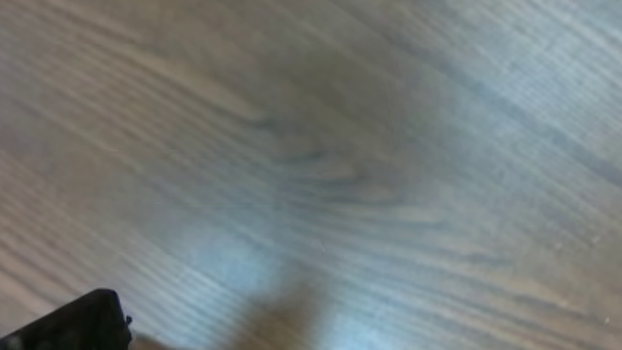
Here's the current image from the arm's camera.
What's the distance between the surface at x=529, y=189 and the surface at x=425, y=51?
A) 0.05 metres
B) 0.03 metres
C) 0.01 metres
D) 0.11 metres
Answer:
D
So how far is the surface at x=352, y=55 from the surface at x=161, y=186?
A) 0.45 metres
B) 0.16 metres
C) 0.09 metres
D) 0.27 metres
Answer:
B
The surface at x=79, y=119 — depth?
A) 0.38 metres
B) 0.80 metres
Answer:
A
Which object has the greater depth, the surface at x=425, y=51 or the surface at x=161, y=186?
A) the surface at x=425, y=51
B) the surface at x=161, y=186
Answer:
B
So how far away from us is the surface at x=399, y=148 in this picture?
A) 0.22 metres
B) 0.35 metres
Answer:
B
is the surface at x=529, y=189 closer than 0.2 metres to the camera
A) Yes
B) No
Answer:
B
Estimate depth: the surface at x=352, y=55.
A) 0.19 metres
B) 0.34 metres
Answer:
B
If you stretched a string from the surface at x=399, y=148 straight to the surface at x=394, y=84, how long would it be?
A) 0.04 metres
B) 0.07 metres
C) 0.12 metres
Answer:
A
